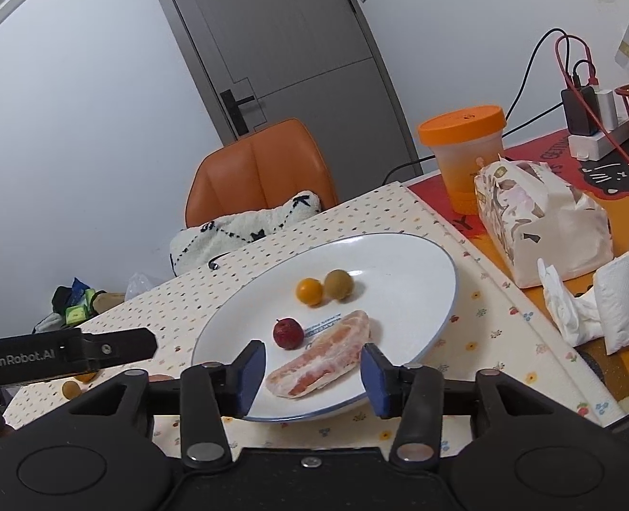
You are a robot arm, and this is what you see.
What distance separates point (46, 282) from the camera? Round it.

~1.67 metres

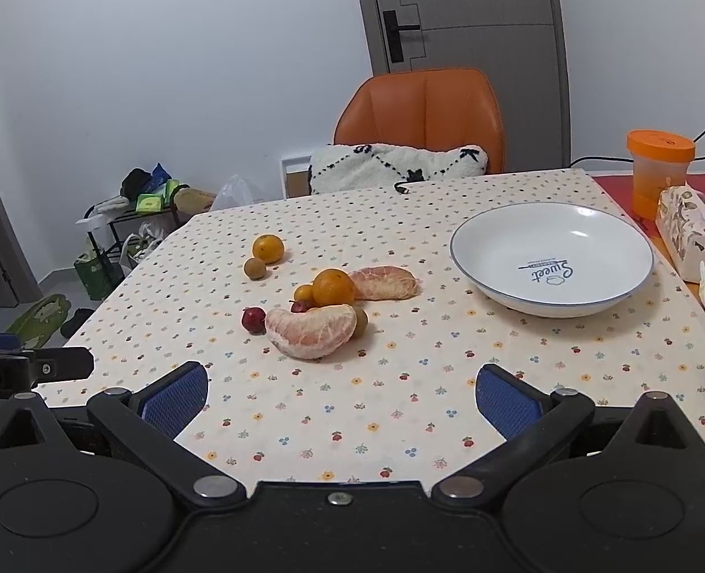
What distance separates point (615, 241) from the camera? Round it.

~0.36 metres

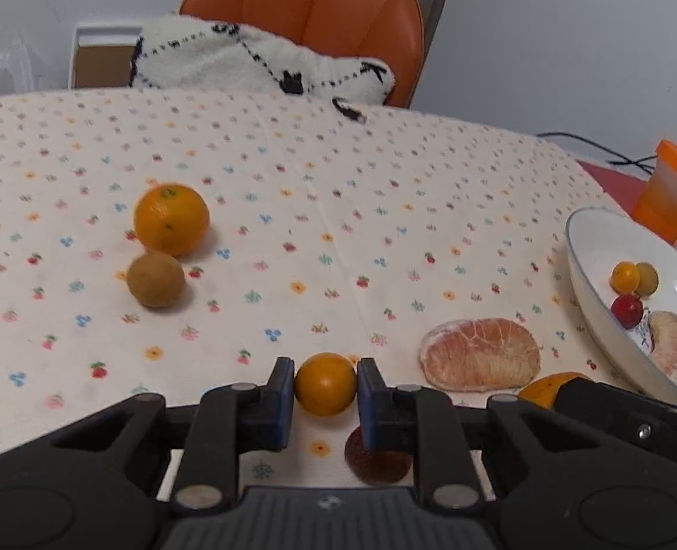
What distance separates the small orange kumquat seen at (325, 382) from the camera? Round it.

~0.14 metres

